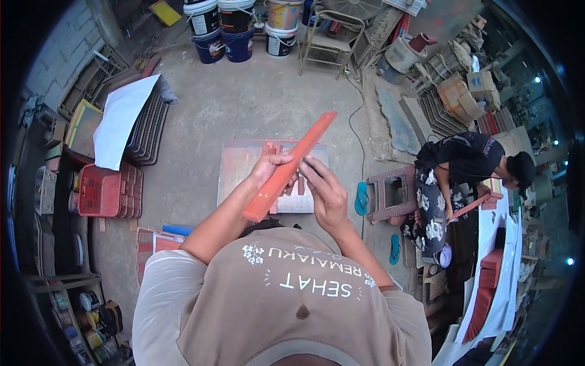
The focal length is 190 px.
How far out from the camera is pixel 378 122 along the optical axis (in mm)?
1530

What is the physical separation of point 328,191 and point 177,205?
1.281 m

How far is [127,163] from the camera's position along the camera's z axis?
3.059 feet

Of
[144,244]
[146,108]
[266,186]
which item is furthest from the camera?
[146,108]

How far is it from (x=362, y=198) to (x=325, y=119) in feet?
3.421

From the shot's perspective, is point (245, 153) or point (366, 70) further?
point (366, 70)

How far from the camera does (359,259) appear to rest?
1.070 feet

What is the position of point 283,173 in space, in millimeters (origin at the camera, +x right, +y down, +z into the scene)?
(-21, -24, 328)

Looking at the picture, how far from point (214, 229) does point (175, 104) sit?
1.593 m

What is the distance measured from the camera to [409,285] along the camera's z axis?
4.412ft

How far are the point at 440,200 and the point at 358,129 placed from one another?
0.952m

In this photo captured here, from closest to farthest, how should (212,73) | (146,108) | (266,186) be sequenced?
(266,186), (146,108), (212,73)

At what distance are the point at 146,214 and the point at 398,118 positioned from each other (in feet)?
7.759

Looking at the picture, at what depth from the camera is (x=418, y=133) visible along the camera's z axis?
1472 millimetres

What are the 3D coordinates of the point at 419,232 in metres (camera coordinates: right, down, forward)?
(0.682, 0.248, 0.842)

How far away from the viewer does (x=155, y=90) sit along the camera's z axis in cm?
100.3

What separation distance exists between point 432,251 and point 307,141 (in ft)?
2.988

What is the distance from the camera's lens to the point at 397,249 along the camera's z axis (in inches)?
52.64

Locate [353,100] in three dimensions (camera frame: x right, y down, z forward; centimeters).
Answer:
(54.3, -81.7, 156.0)

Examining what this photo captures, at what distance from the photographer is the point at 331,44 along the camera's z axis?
3.970 feet

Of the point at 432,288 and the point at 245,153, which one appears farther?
the point at 432,288

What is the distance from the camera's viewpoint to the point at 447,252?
104.9 cm

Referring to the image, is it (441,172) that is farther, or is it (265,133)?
(265,133)
